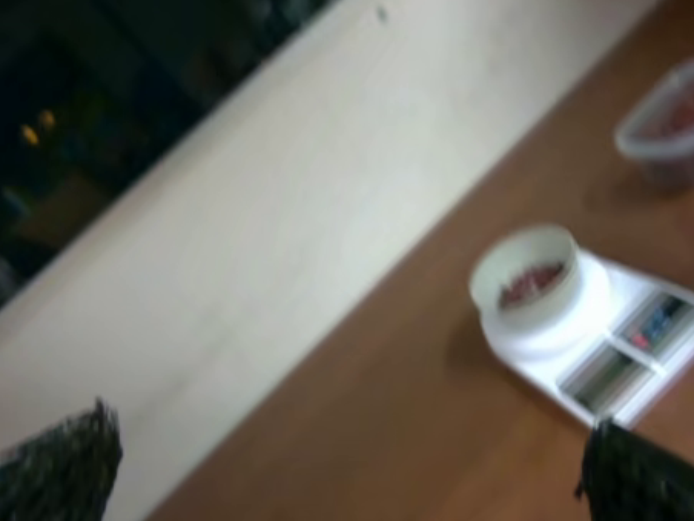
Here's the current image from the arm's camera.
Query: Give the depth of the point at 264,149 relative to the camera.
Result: It's roughly 0.777 m from the lens.
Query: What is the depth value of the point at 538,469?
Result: About 0.443 m.
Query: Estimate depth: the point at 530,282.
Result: I'd say 0.558 m.
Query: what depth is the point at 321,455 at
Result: Its depth is about 0.649 m.
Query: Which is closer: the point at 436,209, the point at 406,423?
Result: Closer: the point at 406,423
